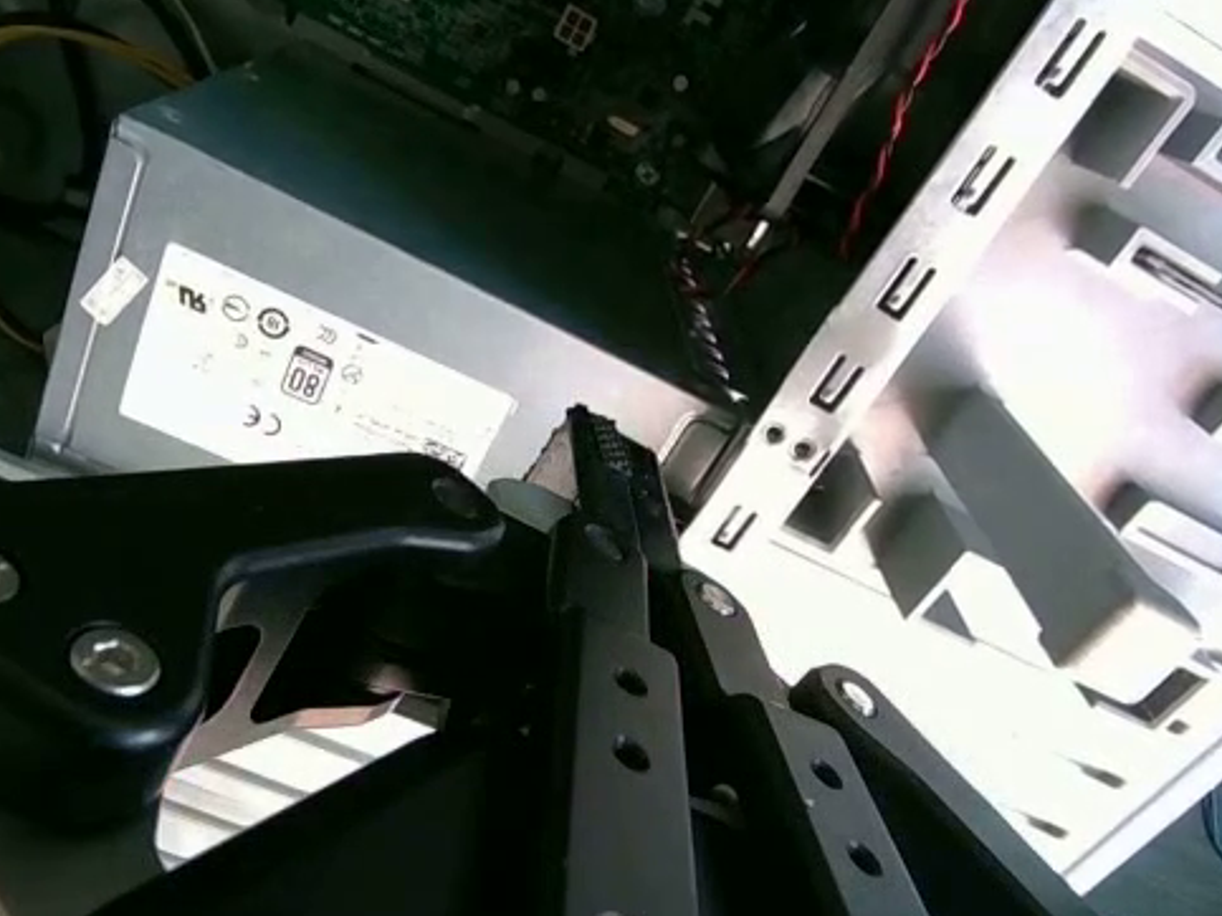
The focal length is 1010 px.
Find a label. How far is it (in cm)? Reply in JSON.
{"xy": [254, 375], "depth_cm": 21.6}
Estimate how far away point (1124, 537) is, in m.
0.389
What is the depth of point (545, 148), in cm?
32.5
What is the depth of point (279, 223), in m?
0.199
